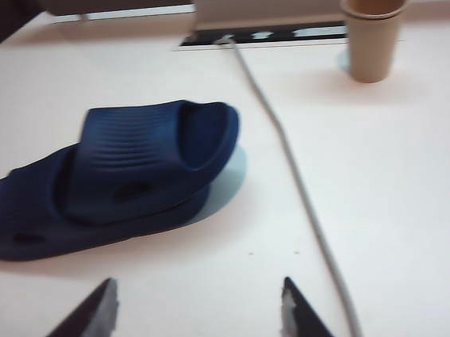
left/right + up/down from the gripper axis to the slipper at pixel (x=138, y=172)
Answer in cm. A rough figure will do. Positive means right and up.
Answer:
[-8, -11]
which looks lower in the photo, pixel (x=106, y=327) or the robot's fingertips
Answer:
pixel (x=106, y=327)
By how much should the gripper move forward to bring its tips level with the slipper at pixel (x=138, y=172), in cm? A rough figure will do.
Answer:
20
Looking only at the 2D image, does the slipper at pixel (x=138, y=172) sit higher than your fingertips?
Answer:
yes
